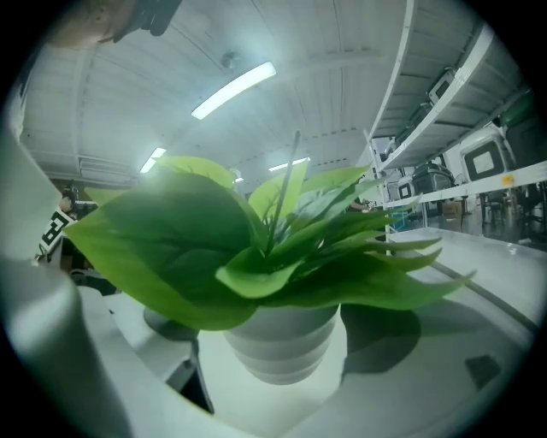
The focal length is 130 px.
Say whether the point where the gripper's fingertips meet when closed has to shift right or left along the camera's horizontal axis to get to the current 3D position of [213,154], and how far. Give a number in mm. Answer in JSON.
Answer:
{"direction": "left", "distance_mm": 1469}

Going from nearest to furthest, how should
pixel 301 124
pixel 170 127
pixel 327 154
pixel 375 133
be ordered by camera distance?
pixel 375 133
pixel 170 127
pixel 301 124
pixel 327 154

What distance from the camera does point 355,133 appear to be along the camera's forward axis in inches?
97.99

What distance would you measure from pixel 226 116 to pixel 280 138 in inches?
50.23

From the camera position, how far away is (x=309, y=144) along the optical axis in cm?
296.0

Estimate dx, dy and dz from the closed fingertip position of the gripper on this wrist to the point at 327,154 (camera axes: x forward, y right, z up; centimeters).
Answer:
(345.2, 169.3, 197.6)

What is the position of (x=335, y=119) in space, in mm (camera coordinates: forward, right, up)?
(2066, 1252, 1954)

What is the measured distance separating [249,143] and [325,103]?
1745mm

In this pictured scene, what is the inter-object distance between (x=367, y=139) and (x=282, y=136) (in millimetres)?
1862

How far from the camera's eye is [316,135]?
2.621 meters

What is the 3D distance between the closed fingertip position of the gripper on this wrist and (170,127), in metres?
2.853

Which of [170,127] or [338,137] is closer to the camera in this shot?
[170,127]

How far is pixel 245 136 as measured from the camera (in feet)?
7.948

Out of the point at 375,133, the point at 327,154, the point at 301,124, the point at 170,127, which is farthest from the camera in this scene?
the point at 327,154

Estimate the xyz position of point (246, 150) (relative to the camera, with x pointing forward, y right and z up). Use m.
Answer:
(2.958, -0.648, 1.660)

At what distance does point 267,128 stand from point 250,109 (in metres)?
0.599

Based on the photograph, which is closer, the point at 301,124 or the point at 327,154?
the point at 301,124

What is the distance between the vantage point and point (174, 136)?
6.167 feet

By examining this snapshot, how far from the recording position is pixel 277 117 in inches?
78.72

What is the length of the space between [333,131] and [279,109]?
1448 millimetres

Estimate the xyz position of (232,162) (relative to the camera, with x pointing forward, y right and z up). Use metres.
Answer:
(3.465, -1.170, 1.558)

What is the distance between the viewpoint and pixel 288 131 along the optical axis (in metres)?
2.424

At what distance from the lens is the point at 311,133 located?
2526mm

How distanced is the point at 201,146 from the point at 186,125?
0.714 metres

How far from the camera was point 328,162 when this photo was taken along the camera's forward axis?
410.3 centimetres

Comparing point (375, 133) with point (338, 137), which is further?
point (338, 137)
